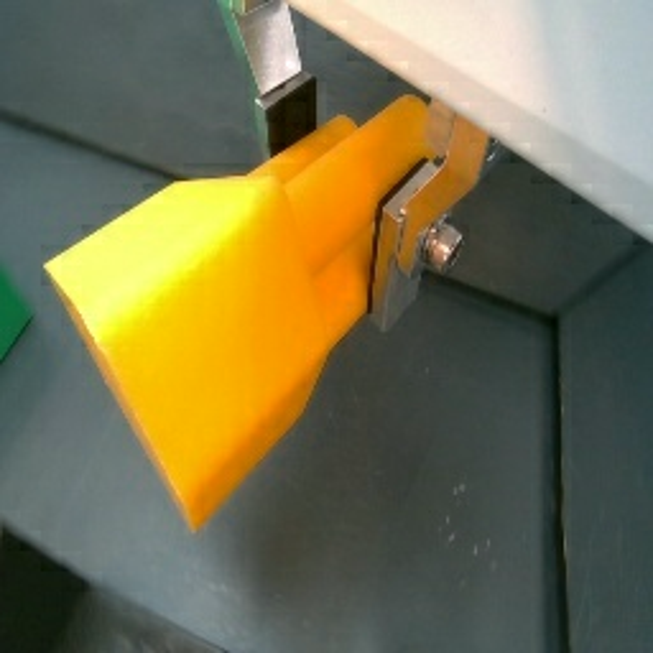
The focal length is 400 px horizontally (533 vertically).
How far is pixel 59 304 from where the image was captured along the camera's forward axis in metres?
0.26

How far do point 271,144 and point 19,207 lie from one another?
0.27m

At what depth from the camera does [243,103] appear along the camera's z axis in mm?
294

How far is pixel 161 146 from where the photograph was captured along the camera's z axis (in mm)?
314

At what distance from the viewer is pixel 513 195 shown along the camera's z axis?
0.26 metres

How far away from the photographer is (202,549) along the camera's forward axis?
20.0cm

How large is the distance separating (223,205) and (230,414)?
0.03 metres

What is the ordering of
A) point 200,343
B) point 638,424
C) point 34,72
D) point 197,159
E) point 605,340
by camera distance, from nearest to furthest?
point 200,343, point 638,424, point 605,340, point 197,159, point 34,72

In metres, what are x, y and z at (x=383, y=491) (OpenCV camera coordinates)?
(0.036, 0.068, 0.218)

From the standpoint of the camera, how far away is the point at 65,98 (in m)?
0.33

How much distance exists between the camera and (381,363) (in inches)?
10.03

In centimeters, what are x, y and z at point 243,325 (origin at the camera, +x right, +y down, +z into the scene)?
(-1.6, 0.0, 8.7)

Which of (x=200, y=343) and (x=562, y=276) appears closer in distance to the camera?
(x=200, y=343)

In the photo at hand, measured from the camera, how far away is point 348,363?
0.25 metres

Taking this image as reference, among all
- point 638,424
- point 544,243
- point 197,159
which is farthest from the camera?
point 197,159

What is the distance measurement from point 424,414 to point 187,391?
18.6cm

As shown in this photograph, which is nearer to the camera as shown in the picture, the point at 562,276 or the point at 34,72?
the point at 562,276

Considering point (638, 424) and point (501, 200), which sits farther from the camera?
point (501, 200)

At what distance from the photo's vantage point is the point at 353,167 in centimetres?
11.2

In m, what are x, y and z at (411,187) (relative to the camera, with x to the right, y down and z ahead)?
(0.026, -0.029, 0.111)

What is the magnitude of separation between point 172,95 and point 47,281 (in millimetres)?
137

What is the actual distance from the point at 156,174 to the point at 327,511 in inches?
9.57

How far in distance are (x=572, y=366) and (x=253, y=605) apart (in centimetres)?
21.2
